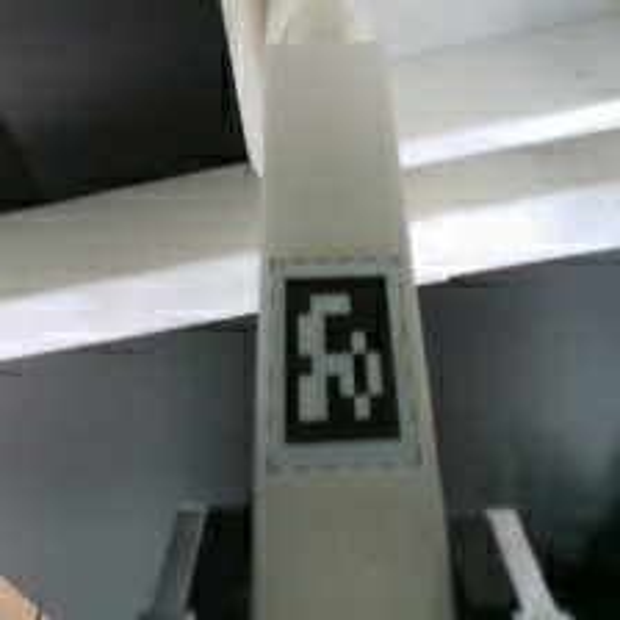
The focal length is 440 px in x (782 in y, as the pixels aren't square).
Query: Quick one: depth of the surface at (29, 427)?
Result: 26.9 cm.
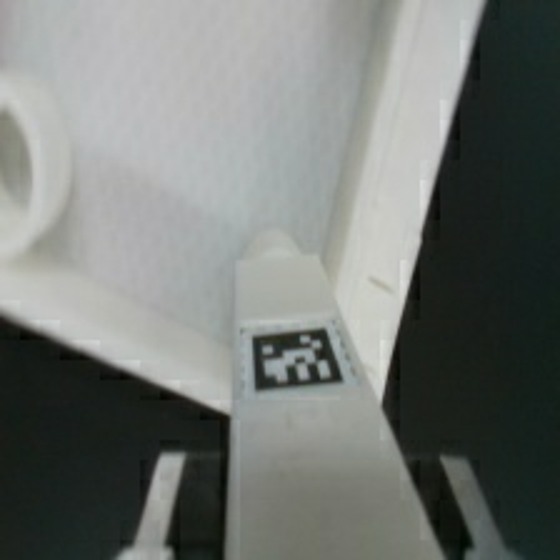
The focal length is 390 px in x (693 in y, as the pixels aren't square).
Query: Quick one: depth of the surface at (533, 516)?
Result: 21.6 cm.
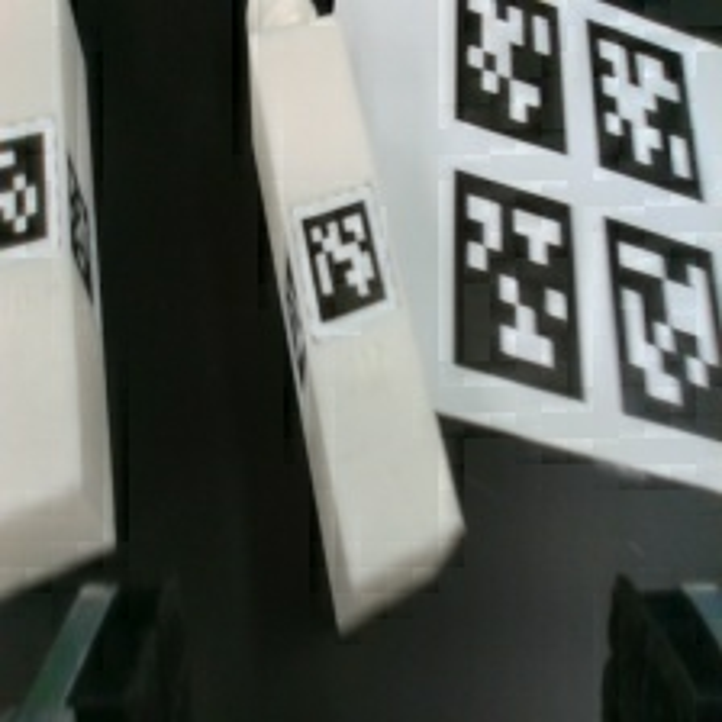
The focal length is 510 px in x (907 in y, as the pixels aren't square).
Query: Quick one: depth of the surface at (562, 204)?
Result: 19.9 cm.
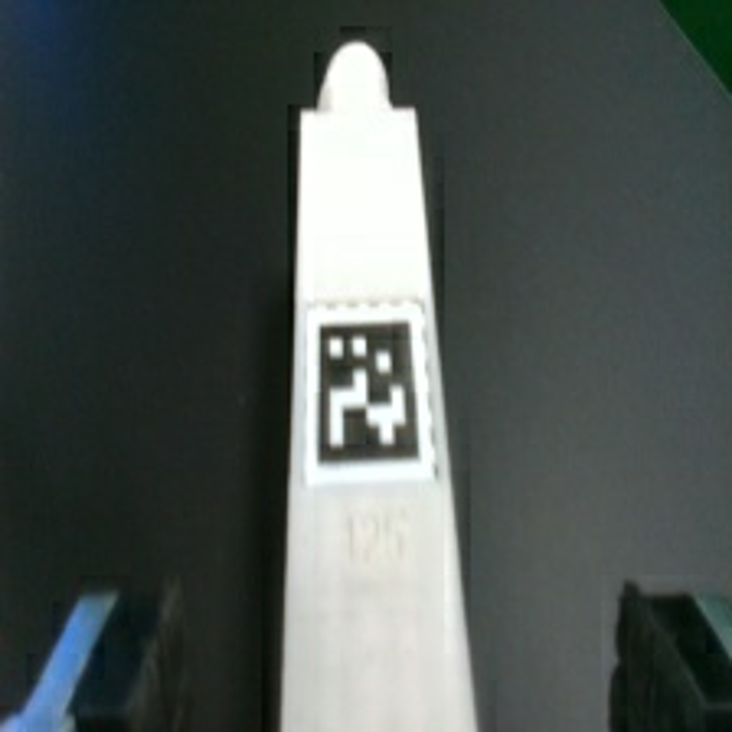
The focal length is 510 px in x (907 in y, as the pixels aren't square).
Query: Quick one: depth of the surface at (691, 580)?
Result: 12.5 cm.
